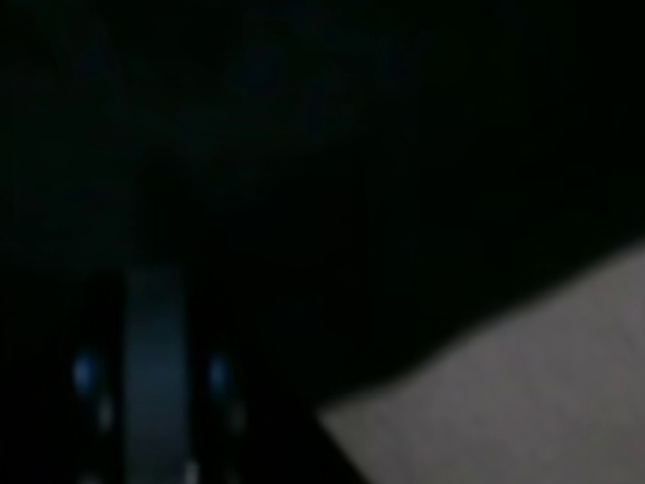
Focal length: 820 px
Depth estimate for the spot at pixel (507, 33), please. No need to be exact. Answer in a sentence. From the viewpoint of this photo, the spot at pixel (507, 33) is 12 cm away.
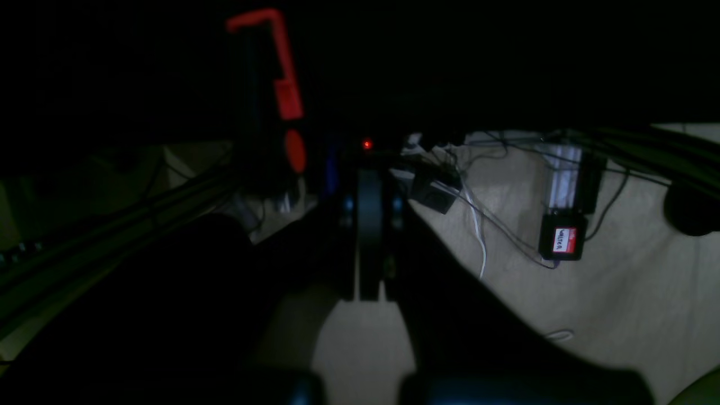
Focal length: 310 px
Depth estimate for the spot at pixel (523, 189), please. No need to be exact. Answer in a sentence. From the viewpoint of this photo, the spot at pixel (523, 189) is 90 cm away.
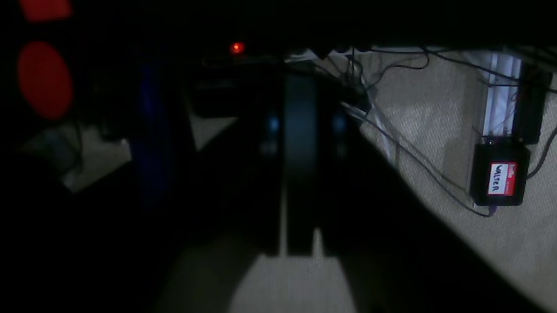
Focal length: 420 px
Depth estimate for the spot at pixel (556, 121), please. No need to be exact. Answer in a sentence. From the viewpoint of this photo, the spot at pixel (556, 121) is 91 cm away.
